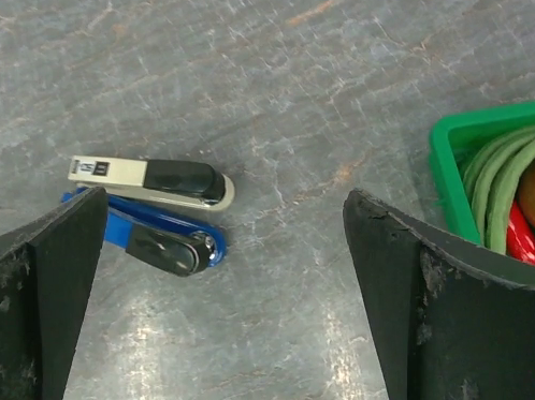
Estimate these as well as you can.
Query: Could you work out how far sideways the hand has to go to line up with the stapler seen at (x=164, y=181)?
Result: 4.9 centimetres to the left.
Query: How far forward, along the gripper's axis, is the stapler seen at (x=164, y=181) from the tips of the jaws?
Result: 11.8 centimetres.
